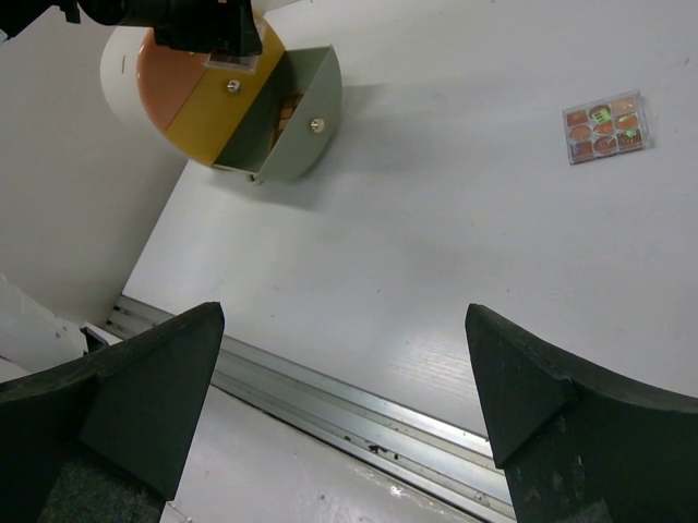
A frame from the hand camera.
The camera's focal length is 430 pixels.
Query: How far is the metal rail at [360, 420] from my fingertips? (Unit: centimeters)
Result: 33.9 centimeters
